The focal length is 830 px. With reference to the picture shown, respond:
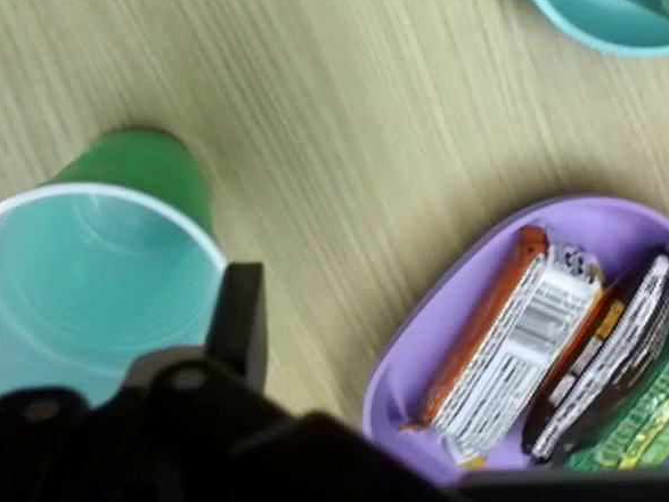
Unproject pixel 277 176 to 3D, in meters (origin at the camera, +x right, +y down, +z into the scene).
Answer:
(-0.026, -0.034, 0.371)

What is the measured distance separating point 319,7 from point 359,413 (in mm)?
204

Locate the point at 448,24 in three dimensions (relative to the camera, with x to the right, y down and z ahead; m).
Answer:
(0.049, -0.097, 0.349)

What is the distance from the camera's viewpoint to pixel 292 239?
0.384 m

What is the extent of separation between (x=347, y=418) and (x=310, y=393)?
2.5 cm

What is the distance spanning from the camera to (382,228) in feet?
1.268

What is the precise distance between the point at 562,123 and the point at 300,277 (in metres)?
0.139

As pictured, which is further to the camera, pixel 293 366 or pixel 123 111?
pixel 293 366

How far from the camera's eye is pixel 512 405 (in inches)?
15.63

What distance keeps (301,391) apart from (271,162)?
121 mm

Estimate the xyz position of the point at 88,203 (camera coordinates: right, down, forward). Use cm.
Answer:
(-10.8, -2.1, 36.3)

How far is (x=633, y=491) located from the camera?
0.093m

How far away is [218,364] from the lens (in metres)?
0.120

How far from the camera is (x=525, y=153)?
0.377 meters

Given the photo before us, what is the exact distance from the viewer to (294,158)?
1.208 ft

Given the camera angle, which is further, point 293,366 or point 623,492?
point 293,366

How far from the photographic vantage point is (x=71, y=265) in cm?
34.2

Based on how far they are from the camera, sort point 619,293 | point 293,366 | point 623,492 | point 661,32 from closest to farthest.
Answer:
point 623,492 < point 661,32 < point 619,293 < point 293,366

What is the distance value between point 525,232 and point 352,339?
99 millimetres

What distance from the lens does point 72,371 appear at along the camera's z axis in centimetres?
29.8

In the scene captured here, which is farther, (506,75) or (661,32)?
(506,75)

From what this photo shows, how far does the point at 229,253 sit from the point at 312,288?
0.043 metres

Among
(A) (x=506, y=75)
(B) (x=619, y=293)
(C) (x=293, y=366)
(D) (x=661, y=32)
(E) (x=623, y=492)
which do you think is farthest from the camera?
(C) (x=293, y=366)
